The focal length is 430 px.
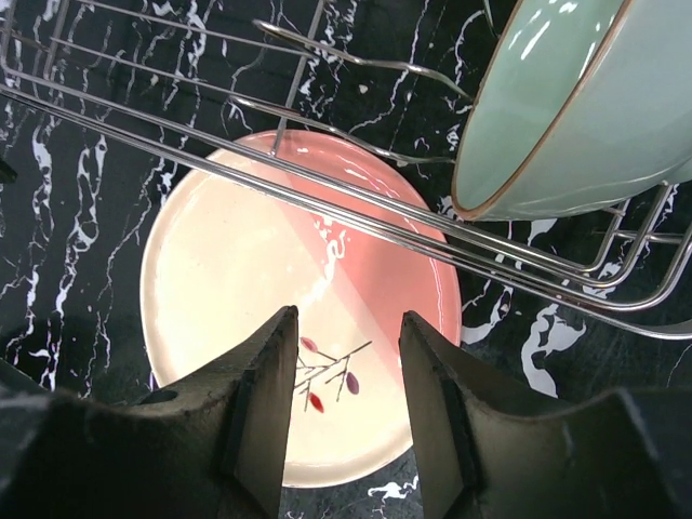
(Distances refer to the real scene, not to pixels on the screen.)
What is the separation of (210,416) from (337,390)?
0.624 ft

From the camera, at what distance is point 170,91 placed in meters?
0.289

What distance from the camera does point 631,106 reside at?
95 millimetres

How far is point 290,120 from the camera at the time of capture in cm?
25.9

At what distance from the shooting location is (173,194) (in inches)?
10.57

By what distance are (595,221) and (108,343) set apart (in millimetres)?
330

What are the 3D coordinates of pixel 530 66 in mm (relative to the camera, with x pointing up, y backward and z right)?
(82, -173, 74)

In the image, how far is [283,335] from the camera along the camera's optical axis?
12.2cm

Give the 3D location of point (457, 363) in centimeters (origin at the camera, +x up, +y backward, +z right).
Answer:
(-2.2, -9.4, 2.4)

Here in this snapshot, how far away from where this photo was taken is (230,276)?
0.268m

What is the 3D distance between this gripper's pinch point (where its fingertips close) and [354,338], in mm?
95

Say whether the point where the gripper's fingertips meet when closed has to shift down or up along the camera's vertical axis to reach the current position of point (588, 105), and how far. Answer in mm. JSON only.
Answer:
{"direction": "up", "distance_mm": 55}

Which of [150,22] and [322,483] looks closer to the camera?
[322,483]

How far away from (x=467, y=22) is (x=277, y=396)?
0.214 m

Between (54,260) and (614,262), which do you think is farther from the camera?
(54,260)

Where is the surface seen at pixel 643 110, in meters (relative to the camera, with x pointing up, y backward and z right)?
(0.035, -0.096, 0.067)

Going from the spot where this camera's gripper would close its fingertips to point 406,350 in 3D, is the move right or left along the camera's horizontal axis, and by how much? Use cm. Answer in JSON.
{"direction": "right", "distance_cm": 1.9}

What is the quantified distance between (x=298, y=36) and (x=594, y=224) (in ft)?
0.650

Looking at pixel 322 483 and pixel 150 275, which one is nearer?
pixel 322 483

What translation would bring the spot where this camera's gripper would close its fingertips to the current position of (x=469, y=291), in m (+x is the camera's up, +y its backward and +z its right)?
(0.005, -0.078, 0.066)

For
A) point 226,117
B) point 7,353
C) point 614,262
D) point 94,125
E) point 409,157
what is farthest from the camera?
point 7,353

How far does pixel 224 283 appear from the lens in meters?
0.269

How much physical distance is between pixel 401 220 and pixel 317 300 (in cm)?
6.8

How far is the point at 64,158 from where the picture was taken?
1.065 ft

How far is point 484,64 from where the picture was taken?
221 millimetres

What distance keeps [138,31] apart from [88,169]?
107 millimetres

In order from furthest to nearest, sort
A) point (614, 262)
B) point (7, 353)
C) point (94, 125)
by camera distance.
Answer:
point (7, 353), point (94, 125), point (614, 262)
